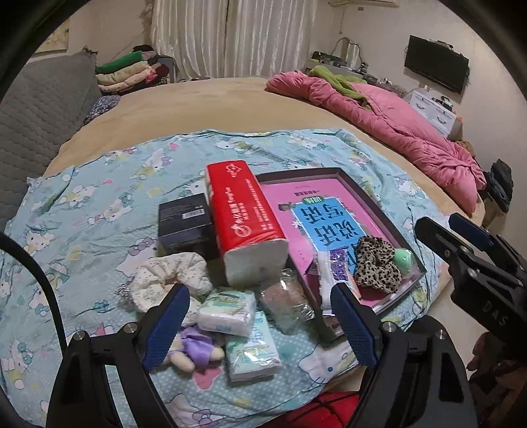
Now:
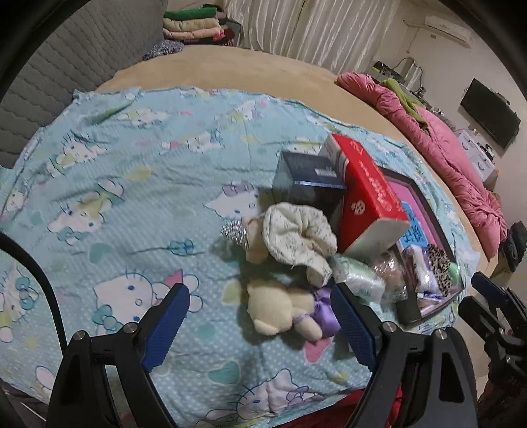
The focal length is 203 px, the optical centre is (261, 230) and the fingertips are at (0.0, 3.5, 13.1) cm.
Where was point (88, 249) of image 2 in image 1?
[53, 317]
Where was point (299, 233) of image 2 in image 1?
[162, 282]
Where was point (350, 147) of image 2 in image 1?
[223, 174]
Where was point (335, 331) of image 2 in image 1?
[205, 364]
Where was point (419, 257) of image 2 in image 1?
[324, 267]
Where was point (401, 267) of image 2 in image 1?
[299, 285]
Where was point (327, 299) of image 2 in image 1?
[195, 336]
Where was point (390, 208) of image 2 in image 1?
[249, 232]
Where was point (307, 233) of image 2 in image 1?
[175, 280]
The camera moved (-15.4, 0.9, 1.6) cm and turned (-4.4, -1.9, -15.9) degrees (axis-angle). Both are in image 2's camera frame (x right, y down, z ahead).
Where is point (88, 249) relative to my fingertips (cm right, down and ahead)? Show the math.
In image 1: (53, 317)
Lens distortion: too large to triangulate
Depth ≈ 16.4 cm
Right of the camera ≈ -19.3 cm
Down from the camera ≈ 2.1 cm
From the fingertips = (right, down, depth) - fingertips = (-19.3, 2.1, 16.4) - (0.0, 3.5, 13.1) = (-19.3, -1.4, 3.3) cm
Between the fingers? no
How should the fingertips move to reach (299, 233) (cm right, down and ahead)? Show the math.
In image 1: (162, 282)
Lens distortion: too large to triangulate
Depth ≈ 19.7 cm
Right of the camera = (x - centre x) * depth / focal length = (299 - 261) * 19.7 / 203 = 3.7 cm
Down from the camera = (y - centre y) * depth / focal length = (233 - 230) * 19.7 / 203 = 0.3 cm
From the fingertips = (right, down, depth) - fingertips = (3.7, 0.3, 19.7) - (0.0, 3.5, 13.1) = (3.7, -3.2, 6.6) cm
Between the fingers? no
